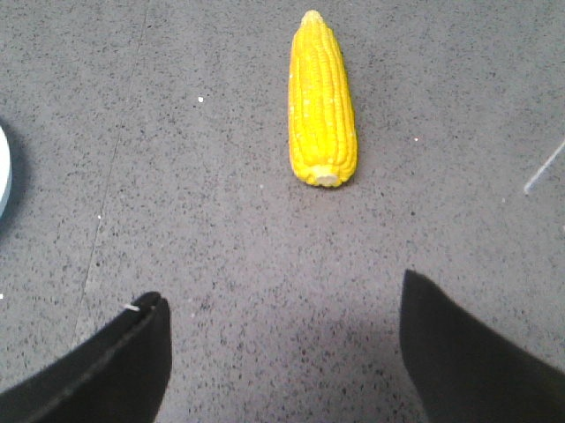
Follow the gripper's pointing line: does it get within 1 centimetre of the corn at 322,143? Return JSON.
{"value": false}
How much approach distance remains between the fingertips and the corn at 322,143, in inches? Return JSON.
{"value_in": 8.2}
